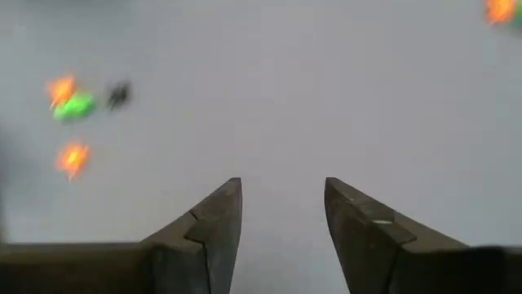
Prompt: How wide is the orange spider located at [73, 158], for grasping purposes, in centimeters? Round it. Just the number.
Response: 3

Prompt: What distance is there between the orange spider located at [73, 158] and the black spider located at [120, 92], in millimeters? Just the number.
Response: 83

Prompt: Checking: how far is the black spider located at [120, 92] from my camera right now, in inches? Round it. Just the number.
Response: 11

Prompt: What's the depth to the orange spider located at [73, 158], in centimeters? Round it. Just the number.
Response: 27

